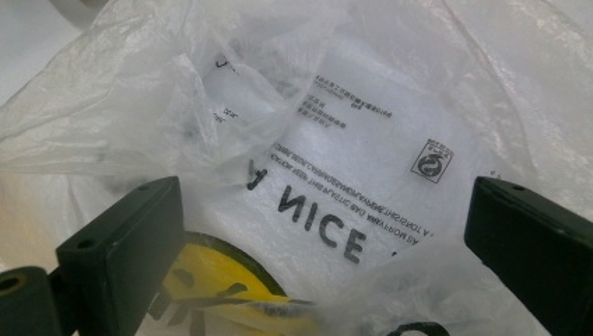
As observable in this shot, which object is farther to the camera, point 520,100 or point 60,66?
point 520,100

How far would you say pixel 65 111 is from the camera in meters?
0.129

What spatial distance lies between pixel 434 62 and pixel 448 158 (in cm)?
7.3

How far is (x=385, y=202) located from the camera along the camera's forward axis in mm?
157

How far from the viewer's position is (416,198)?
15.5 centimetres

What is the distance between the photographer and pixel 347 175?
16.5 cm

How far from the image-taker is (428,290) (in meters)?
0.134

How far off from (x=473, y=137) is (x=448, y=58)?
0.062 metres

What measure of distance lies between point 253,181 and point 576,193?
17.2cm

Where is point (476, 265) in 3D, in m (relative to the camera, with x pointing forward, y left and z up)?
(0.131, -0.079, -0.042)

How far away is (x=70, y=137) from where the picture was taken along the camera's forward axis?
0.423 feet

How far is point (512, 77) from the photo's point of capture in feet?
0.618

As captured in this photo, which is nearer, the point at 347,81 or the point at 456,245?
the point at 456,245

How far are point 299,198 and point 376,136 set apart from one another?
0.185 feet

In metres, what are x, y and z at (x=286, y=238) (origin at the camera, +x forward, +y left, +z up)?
(0.157, 0.005, -0.036)

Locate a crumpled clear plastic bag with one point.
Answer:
(364, 140)

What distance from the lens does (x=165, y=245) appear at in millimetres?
84

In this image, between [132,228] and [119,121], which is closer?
[132,228]
